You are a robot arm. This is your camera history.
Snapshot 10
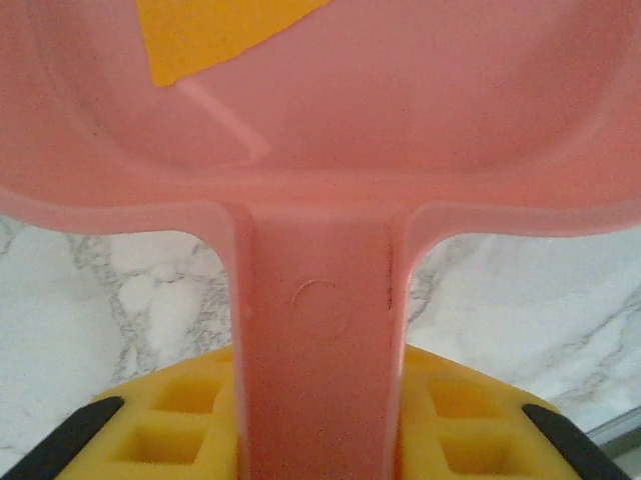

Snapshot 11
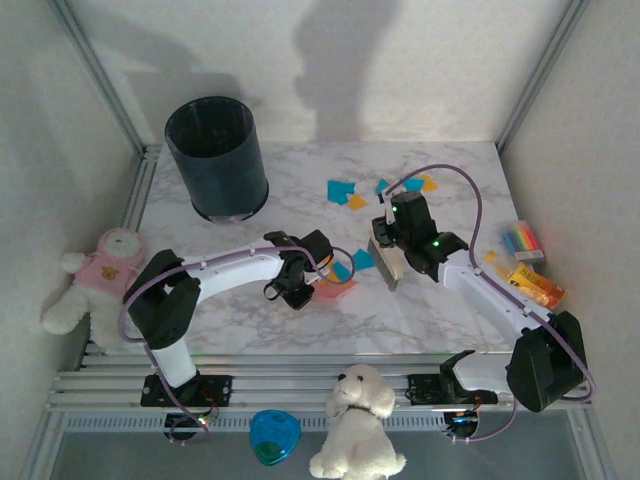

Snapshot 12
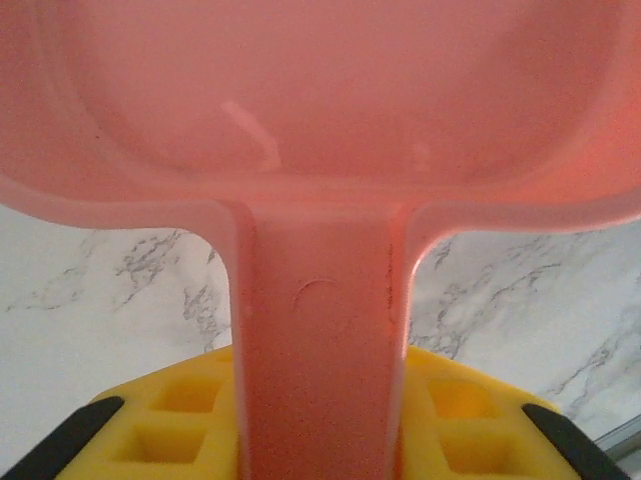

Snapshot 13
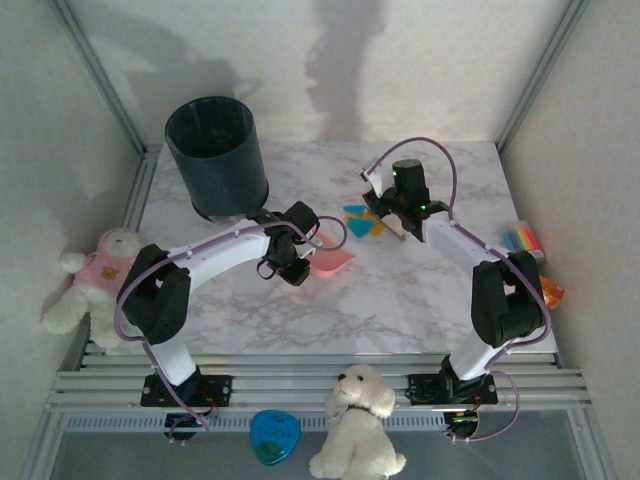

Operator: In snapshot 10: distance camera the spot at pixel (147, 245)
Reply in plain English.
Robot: About 0.124 metres from the camera.
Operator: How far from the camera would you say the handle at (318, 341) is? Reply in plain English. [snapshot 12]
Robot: Approximately 0.057 metres.
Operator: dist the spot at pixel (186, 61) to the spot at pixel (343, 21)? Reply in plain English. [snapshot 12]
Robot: About 0.034 metres apart.
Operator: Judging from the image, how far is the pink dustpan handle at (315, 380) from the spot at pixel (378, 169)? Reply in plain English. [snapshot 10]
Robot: approx 0.052 metres
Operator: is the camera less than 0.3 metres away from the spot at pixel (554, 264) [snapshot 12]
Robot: Yes
